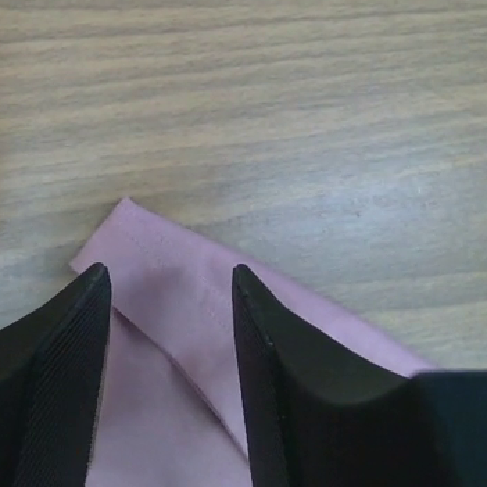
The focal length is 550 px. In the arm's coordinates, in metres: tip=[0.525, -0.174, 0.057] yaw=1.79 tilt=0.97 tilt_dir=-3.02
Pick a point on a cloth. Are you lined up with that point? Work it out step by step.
Cloth: at (169, 461)
Spot straight below the gripper: (157, 272)
Error right in the image ~ 0.003 m
Error up in the image ~ -0.063 m
Image right, in the arm's axes = (cos(yaw), sin(yaw)) = (cos(1.79), sin(1.79)) = (-0.217, 0.976)
Image up, in the arm's axes = (-sin(yaw), cos(yaw)) = (-0.976, -0.217)
Move = error right * image right + error up * image up = 0.003 * (-0.217, 0.976) + (-0.063) * (-0.976, -0.217) = (0.061, 0.017) m
Target = tip + move = (0.525, -0.174) + (0.061, 0.017) = (0.586, -0.157) m
Distance to move = sqrt(0.061**2 + 0.017**2) = 0.063 m
Lined up (within 0.02 m)? 0.063 >= 0.02, so no
